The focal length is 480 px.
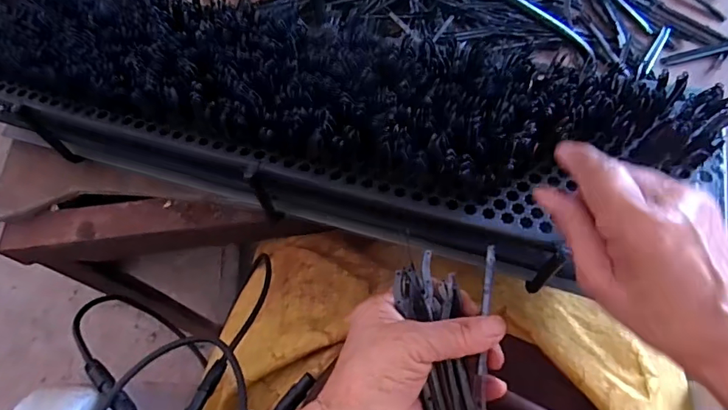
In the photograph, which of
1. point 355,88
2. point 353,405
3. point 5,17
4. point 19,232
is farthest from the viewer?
point 19,232

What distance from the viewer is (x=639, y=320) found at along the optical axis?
214 mm

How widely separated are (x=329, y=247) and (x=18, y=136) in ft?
1.061

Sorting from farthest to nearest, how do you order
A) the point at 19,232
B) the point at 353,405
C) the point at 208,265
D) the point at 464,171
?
the point at 208,265 > the point at 19,232 > the point at 464,171 > the point at 353,405

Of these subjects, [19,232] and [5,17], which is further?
[19,232]

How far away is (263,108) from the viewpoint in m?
0.322

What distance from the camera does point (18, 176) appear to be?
461mm

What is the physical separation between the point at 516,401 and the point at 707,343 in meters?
0.156

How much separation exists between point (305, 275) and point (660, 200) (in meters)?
0.290

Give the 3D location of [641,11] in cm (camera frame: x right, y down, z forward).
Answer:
(29.2, -20.4, 48.4)

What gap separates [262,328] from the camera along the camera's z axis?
1.305ft

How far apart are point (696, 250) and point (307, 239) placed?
32.5 centimetres

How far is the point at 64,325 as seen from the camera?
0.952 m

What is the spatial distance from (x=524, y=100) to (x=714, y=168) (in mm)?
127

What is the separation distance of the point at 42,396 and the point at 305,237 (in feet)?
0.739

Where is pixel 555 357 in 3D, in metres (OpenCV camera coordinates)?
(0.138, 0.109, 0.346)

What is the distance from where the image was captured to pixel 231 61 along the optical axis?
0.342 m

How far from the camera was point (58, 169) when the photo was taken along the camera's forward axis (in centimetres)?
45.9

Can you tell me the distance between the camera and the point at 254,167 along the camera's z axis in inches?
13.23

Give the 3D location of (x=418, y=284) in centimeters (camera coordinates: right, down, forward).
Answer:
(3.4, 4.8, 29.6)

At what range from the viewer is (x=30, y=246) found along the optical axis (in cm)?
45.4

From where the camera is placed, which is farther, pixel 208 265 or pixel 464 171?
pixel 208 265

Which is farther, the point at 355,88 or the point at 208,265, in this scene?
the point at 208,265
